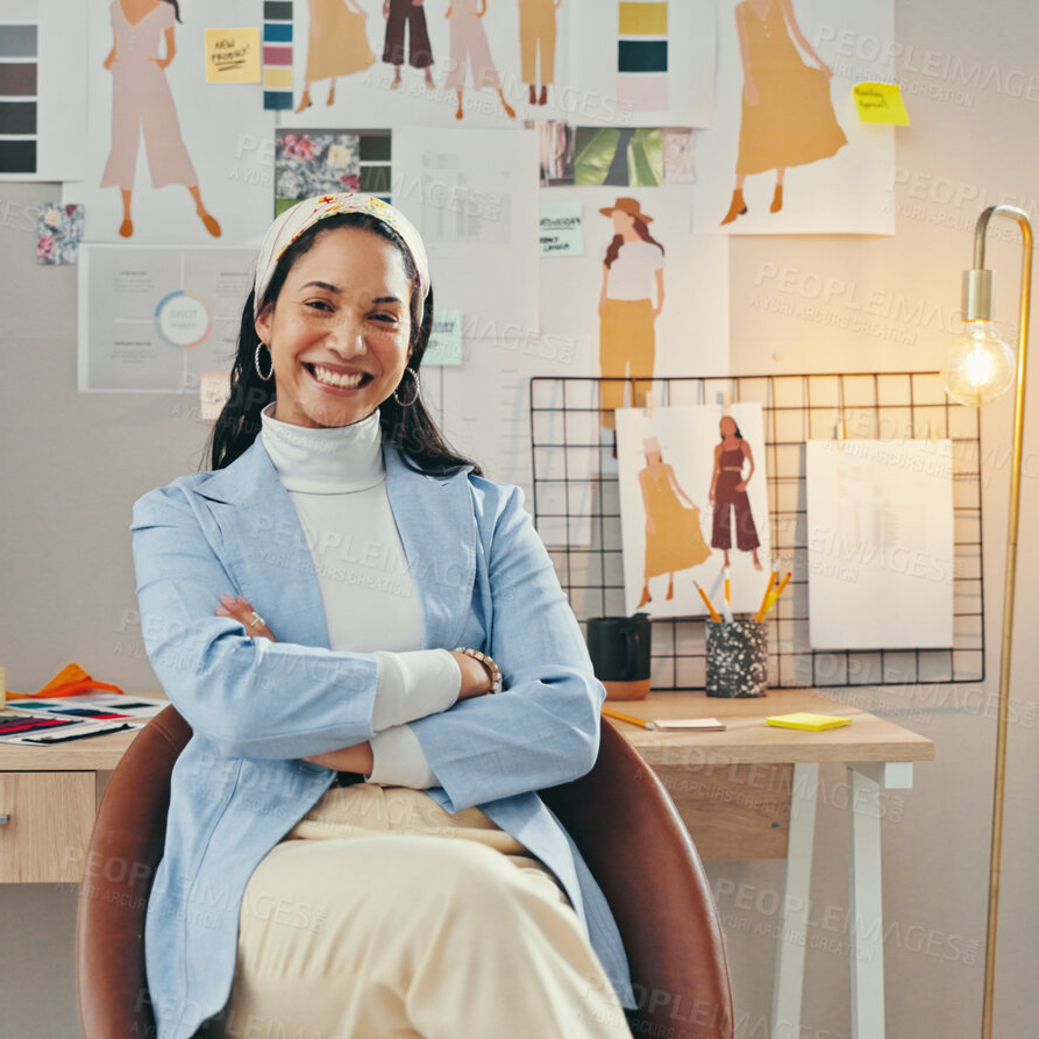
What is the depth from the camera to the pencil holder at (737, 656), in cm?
219.3
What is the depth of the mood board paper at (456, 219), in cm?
227.5
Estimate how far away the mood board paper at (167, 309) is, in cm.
225.4
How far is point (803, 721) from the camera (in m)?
1.936
